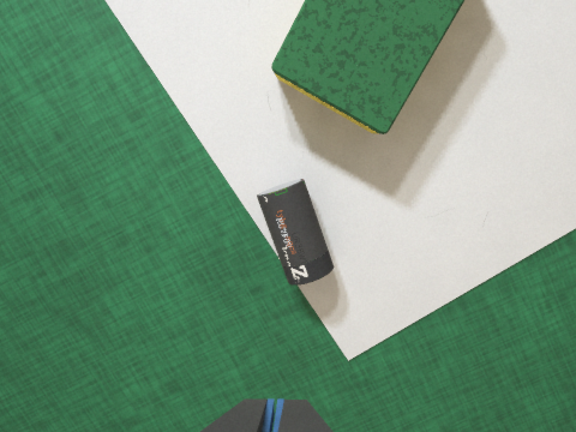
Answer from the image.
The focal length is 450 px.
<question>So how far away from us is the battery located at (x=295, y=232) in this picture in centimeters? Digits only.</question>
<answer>22.3</answer>
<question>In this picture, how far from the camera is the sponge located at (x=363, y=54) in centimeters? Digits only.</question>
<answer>19.9</answer>
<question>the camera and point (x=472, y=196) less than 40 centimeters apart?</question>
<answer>Yes.</answer>
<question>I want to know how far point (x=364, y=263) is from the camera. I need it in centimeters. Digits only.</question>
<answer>25.1</answer>
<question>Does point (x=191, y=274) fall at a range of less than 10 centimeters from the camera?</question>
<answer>No.</answer>
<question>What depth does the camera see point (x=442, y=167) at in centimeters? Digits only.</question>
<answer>23.9</answer>
